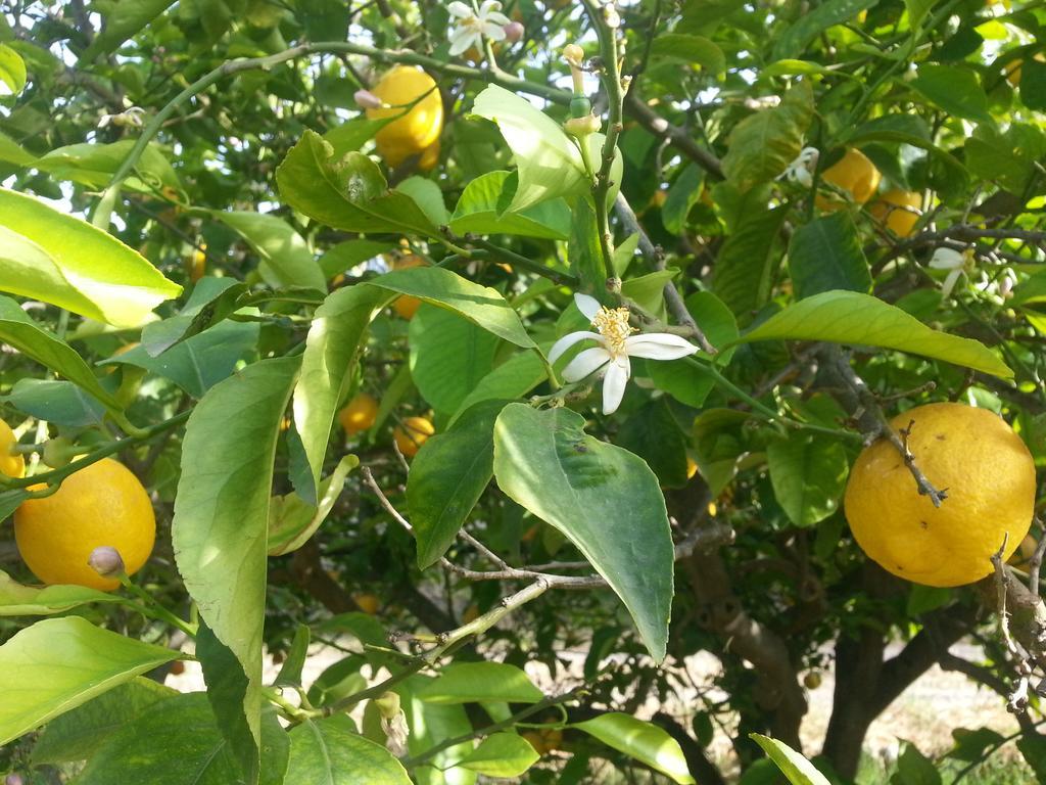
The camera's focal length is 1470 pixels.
<question>Is the green leaf @ (x=231, y=512) nearer to the camera than the ripe lemon on branch @ (x=965, y=508), or the other way round?</question>
<answer>the green leaf</answer>
<question>How far is the white citrus blossom @ (x=614, y=349) from where the picture was taken?</question>
<answer>45.8 cm</answer>
<question>I need the actual distance from the ripe lemon on branch @ (x=965, y=508) to the white citrus blossom @ (x=614, y=349), not the on-screen one.</question>
<answer>15.9 cm</answer>
<question>how far is it the spot at (x=755, y=151) to the green leaf @ (x=231, y=512)</question>
<answer>34.7 cm</answer>
